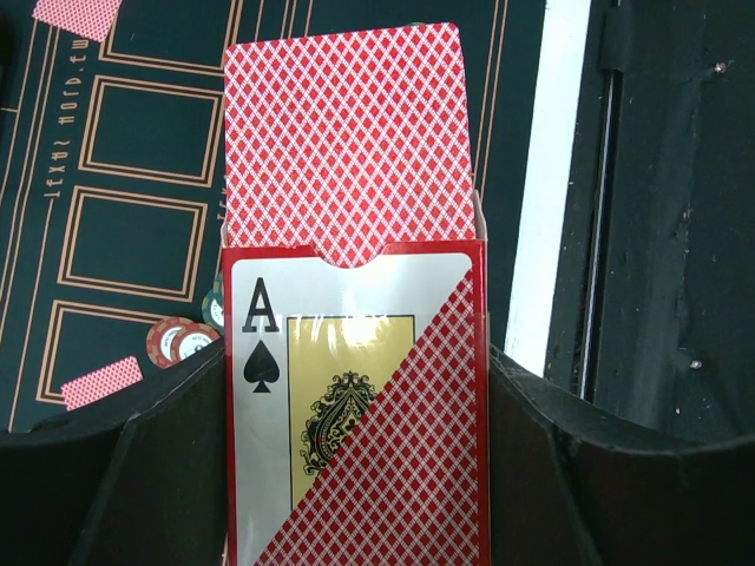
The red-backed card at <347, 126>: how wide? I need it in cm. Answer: Approx. 6.3 centimeters.
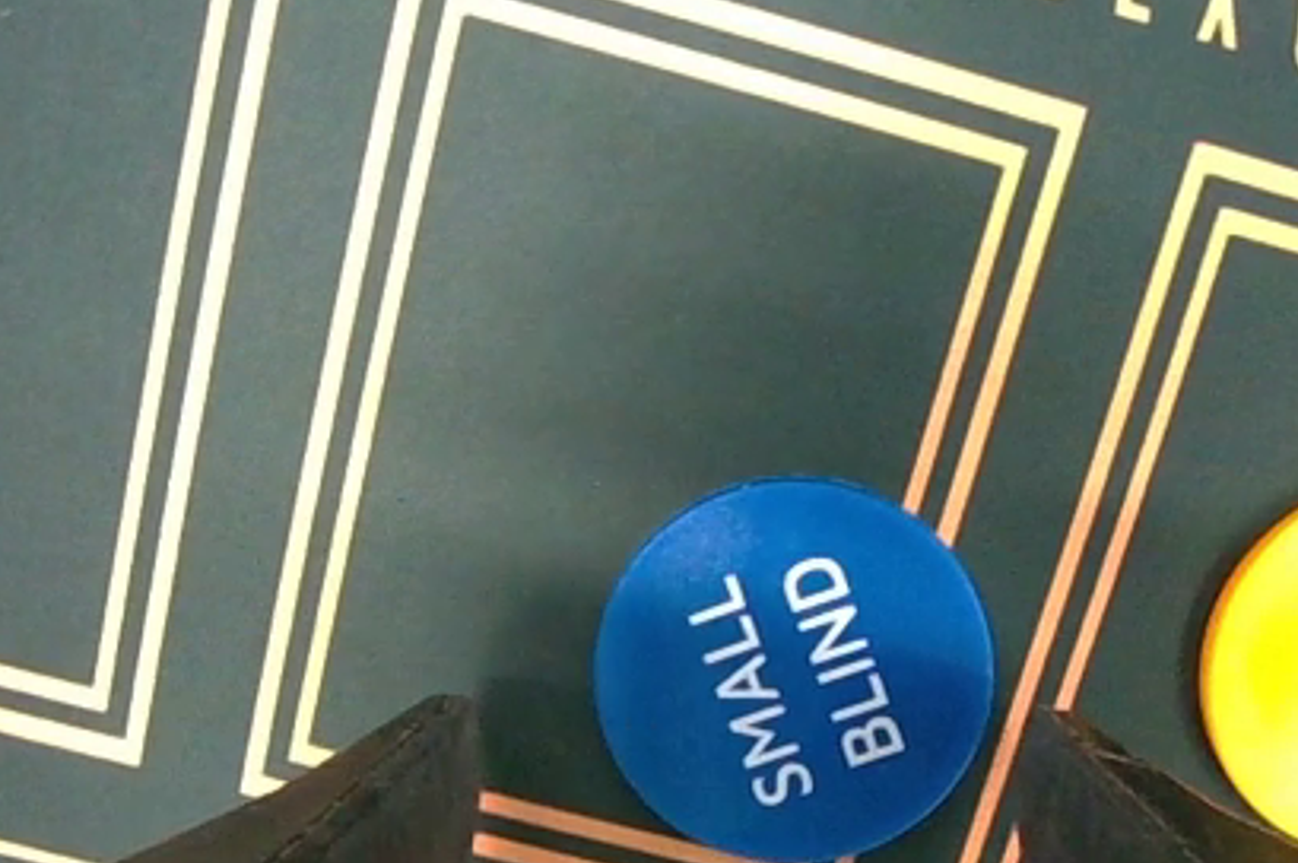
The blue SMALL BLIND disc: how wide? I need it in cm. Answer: Approx. 4.8 centimeters.
